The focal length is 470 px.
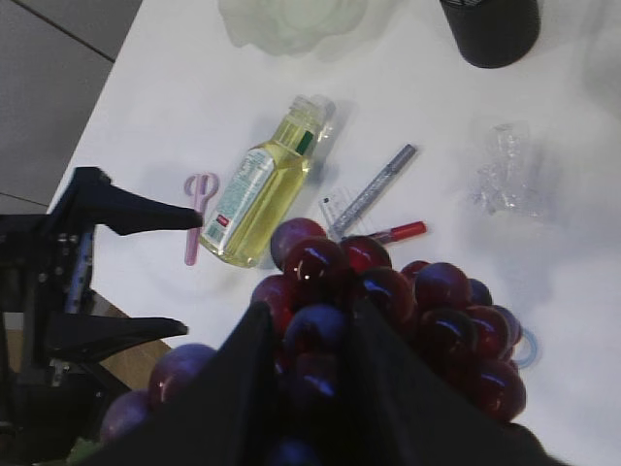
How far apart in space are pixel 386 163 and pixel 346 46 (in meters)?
0.17

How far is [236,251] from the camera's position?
53.4 centimetres

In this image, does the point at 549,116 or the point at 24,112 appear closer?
the point at 549,116

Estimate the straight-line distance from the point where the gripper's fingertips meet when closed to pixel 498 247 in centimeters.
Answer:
36.6

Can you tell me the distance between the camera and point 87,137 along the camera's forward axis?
0.81 meters

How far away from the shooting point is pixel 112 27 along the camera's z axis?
1075 millimetres

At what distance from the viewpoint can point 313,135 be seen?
55.4 centimetres

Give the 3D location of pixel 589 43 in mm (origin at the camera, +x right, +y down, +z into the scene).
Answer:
(260, -161, 450)

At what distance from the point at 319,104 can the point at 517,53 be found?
225 mm

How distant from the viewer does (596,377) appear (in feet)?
1.26

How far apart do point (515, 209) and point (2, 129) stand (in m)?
1.02

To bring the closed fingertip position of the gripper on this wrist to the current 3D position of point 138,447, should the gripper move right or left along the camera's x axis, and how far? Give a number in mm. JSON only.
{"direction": "left", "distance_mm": 22}

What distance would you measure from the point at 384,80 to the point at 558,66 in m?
0.18

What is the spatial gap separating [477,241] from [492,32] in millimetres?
192

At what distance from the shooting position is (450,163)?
1.595 feet

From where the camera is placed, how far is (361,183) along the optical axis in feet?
1.74

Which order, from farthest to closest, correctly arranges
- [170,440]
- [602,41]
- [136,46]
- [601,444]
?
[136,46], [602,41], [601,444], [170,440]

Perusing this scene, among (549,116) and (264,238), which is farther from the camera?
(264,238)

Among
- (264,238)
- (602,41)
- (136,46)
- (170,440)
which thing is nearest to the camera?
(170,440)

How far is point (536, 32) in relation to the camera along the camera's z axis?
0.47 m

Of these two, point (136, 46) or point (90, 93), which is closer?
point (136, 46)

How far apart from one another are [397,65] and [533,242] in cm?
24.8

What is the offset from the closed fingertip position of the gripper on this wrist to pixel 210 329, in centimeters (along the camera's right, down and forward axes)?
(-12.4, 11.5, 46.1)

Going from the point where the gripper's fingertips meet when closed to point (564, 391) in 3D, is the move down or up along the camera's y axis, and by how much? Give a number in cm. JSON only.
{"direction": "down", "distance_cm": 11.9}

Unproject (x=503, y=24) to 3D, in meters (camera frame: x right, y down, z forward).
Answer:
(0.170, -0.169, 0.428)

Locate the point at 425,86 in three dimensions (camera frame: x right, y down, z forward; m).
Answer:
(0.123, -0.139, 0.522)

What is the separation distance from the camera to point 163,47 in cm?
76.5
